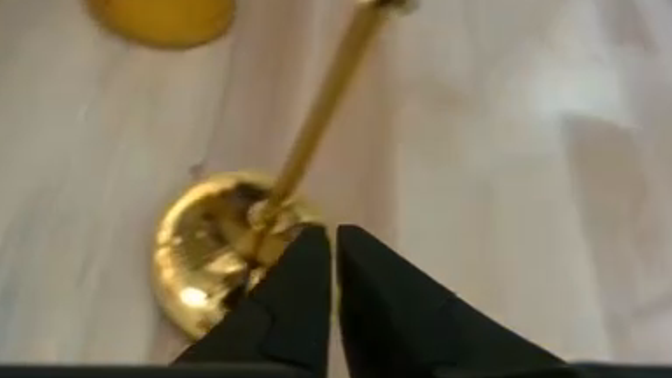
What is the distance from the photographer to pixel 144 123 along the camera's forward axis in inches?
8.88

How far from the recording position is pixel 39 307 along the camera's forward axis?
174 millimetres

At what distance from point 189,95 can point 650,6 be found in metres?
0.36

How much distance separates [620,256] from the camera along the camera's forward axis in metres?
0.27

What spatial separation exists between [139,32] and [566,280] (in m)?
0.22

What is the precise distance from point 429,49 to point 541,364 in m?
0.27

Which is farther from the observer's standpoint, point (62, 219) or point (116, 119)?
point (116, 119)

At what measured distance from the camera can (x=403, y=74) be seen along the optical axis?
29.6 cm

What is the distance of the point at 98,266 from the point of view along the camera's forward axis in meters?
0.19

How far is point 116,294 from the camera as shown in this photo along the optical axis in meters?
0.18

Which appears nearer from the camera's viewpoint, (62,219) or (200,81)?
(62,219)

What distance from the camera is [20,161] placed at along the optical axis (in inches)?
7.82

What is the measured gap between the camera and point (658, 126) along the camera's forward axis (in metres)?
0.34

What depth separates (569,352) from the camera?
0.23 metres

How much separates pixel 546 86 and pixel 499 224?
113 mm

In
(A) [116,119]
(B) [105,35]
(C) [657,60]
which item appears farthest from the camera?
(C) [657,60]

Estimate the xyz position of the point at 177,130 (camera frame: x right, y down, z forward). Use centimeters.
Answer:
(-6.6, -2.4, 23.0)

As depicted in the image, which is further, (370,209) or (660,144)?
(660,144)

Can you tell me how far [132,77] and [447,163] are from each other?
0.15 m

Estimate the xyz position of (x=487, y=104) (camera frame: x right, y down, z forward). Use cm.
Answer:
(7.9, -4.5, 30.4)

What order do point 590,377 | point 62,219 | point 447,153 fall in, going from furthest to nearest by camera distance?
point 447,153 > point 62,219 > point 590,377

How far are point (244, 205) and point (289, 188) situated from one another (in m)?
0.03

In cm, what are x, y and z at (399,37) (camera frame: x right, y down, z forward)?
(3.5, -8.4, 31.3)
